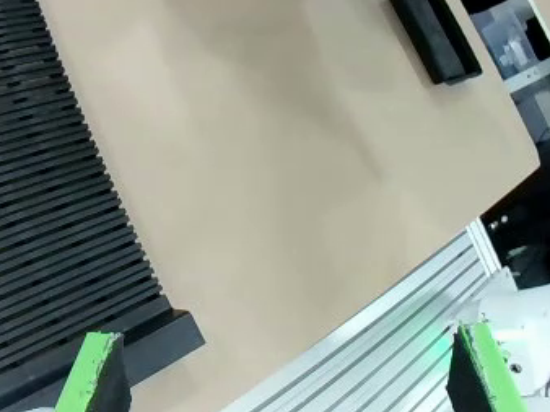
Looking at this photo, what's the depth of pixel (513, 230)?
about 2252mm
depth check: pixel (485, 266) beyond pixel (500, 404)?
yep
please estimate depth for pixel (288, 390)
about 729mm
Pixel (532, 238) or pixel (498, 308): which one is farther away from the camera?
pixel (532, 238)
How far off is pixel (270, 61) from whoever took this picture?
about 680mm
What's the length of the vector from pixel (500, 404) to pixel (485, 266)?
about 1062mm
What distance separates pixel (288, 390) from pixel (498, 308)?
about 472mm
